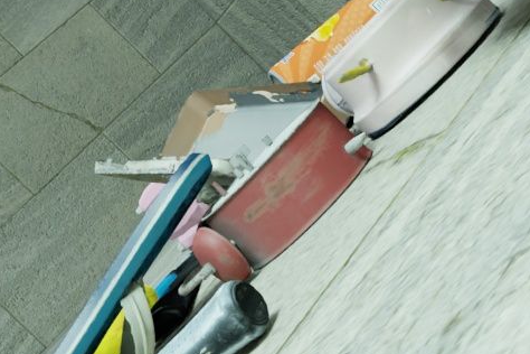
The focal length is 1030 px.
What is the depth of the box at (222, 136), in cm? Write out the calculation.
Endpoints: (94, 171), (321, 86)
True span ≈ 19.8 cm
Span in the image = √((321 - 94)² + (171 - 86)²) = 242 px
Distance from the camera = focal length × true span / span in the image = 1030 × 19.8 / 242 = 84.3 cm
